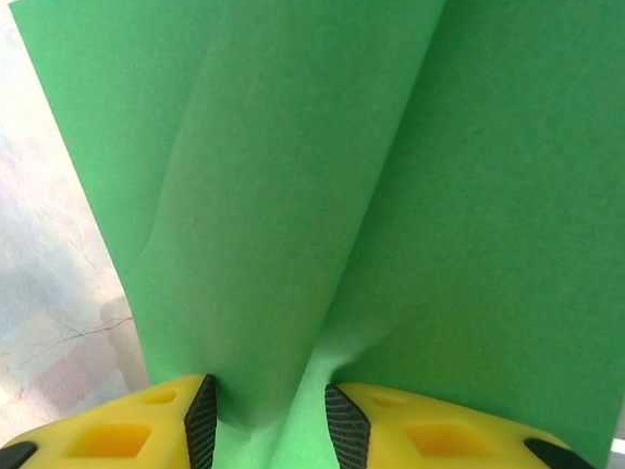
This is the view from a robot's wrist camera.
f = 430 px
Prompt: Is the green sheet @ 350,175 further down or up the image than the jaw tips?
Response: up

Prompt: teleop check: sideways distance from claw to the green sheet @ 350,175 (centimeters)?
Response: right: 1.0 cm

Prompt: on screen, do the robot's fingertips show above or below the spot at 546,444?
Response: above

